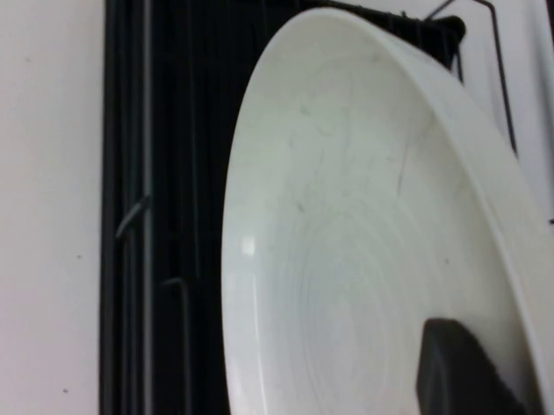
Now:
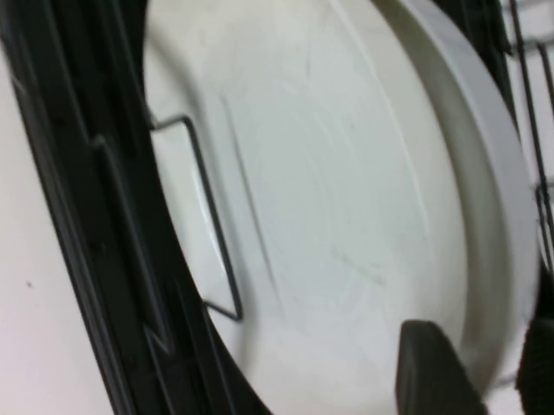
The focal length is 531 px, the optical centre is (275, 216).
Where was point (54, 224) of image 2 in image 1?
[104, 342]
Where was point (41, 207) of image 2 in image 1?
[97, 327]
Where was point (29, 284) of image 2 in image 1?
[66, 391]
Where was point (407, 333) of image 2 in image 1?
on the gripper
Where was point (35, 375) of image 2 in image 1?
out of view
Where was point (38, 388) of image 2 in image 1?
out of view
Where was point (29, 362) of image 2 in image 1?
out of view
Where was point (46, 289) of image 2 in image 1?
[80, 397]
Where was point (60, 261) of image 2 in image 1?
[98, 375]
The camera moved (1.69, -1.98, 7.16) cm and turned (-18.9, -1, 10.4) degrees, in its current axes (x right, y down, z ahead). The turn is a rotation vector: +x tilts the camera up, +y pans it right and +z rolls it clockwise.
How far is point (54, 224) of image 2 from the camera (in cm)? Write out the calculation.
Same point in image 1: (104, 342)
Lens distortion: small
With the camera's turn undone = (104, 342) rotated by (18.9, 1, -10.4) degrees = (128, 192)
Parallax in x = 128 - 54 = 74 px
Pixels from centre = 128 - 275 = -147 px
Depth = (focal length * move right - pixels from centre * move ahead) / parallax = (531 * 1.69 - (-147) * 7.16) / 74 = (897.39 - (-1052.52)) / 74 = 1949.91 / 74 = 26.4 cm
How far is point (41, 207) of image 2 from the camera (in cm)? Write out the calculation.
Same point in image 1: (97, 327)
Lens distortion: small
With the camera's turn undone = (97, 327) rotated by (18.9, 1, -10.4) degrees = (118, 179)
Parallax in x = 118 - 41 = 77 px
Pixels from centre = 118 - 275 = -157 px
Depth = (focal length * move right - pixels from centre * move ahead) / parallax = (531 * 1.69 - (-157) * 7.16) / 77 = (897.39 - (-1124.12)) / 77 = 2021.51 / 77 = 26.3 cm
